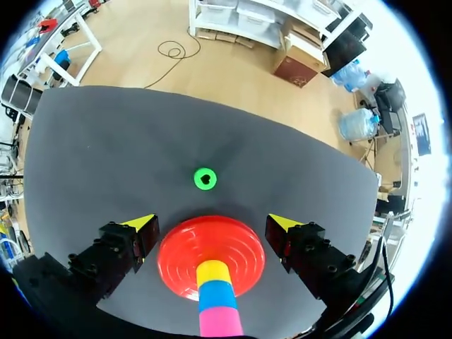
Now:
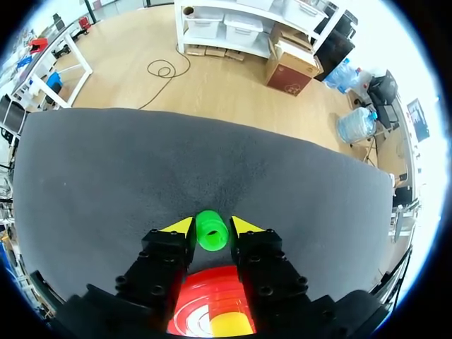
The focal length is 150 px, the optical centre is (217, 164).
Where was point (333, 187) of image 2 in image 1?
[310, 168]
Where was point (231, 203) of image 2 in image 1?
[223, 166]
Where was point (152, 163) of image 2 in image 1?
[167, 132]
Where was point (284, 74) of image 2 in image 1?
[291, 66]
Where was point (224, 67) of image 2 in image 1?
[234, 53]
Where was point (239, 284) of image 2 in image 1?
[223, 230]
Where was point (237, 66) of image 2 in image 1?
[246, 52]
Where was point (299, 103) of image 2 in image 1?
[304, 95]
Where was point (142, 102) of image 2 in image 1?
[150, 81]
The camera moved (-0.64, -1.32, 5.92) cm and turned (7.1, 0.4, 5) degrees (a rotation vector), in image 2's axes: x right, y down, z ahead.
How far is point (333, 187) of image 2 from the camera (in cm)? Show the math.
Same point in image 1: (310, 168)
Lens distortion: too large to triangulate
Estimated depth ≈ 17.5 cm
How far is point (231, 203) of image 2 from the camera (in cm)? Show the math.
Same point in image 1: (223, 166)
Lens distortion: small
With the camera's turn undone = (223, 166) rotated by (-7.1, -0.4, -5) degrees = (223, 184)
Parallax in y = 184 - 203 = -19 px
Pixels from centre = 184 - 164 = 20 px
Depth = (focal length * move down - pixels from centre * move ahead) / parallax = (150 * (-1.32) - 20 * 5.92) / (-19) = (-198 - 118.4) / (-19) = -316.4 / (-19) = 16.7 cm
